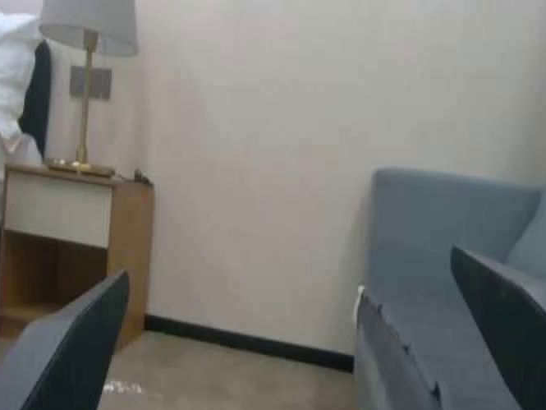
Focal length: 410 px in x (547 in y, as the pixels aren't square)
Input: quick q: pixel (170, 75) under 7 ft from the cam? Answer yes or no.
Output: Yes
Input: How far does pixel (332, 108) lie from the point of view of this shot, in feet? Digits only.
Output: 4.9
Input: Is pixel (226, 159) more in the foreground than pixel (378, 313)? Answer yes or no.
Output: No
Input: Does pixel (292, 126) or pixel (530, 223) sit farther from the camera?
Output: pixel (292, 126)
